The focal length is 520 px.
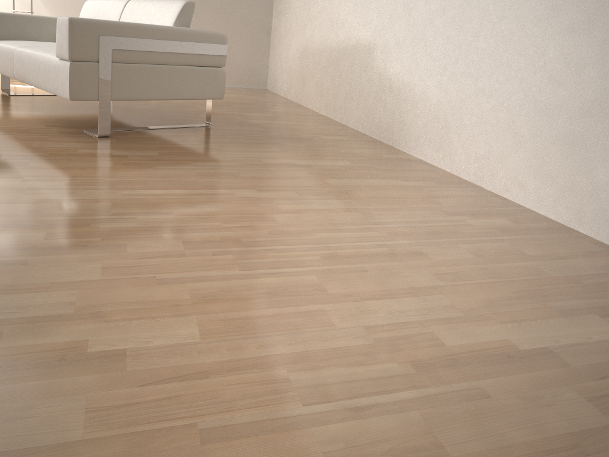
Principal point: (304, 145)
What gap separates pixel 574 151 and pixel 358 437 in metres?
1.45

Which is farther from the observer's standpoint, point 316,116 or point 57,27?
point 316,116

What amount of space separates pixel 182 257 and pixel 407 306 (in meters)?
0.56

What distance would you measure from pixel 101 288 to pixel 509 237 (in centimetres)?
124

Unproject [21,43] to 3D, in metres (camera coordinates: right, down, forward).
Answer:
(-1.79, -0.65, 3.30)

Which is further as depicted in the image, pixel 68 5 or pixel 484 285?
pixel 68 5

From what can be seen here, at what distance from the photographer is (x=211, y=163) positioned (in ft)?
7.52

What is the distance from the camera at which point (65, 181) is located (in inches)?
73.1

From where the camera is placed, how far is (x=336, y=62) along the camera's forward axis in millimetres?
3966

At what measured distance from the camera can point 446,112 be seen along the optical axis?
259 cm

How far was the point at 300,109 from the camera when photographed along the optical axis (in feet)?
14.4

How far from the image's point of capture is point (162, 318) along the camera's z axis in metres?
1.03

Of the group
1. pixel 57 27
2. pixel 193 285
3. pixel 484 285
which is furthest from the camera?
pixel 57 27

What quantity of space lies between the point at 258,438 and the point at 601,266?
1203 millimetres

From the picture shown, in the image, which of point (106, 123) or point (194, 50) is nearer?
point (106, 123)

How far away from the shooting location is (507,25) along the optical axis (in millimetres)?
2182

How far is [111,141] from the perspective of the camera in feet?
8.35

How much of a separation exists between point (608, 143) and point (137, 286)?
4.97 feet

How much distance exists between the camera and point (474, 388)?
2.96 feet

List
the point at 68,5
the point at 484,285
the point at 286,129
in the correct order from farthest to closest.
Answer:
the point at 68,5, the point at 286,129, the point at 484,285

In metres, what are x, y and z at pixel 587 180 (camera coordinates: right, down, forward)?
(0.97, 0.12, 1.79)

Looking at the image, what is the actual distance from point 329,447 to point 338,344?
26 centimetres

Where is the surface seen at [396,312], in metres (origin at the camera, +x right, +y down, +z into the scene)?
(0.20, 0.37, 1.14)
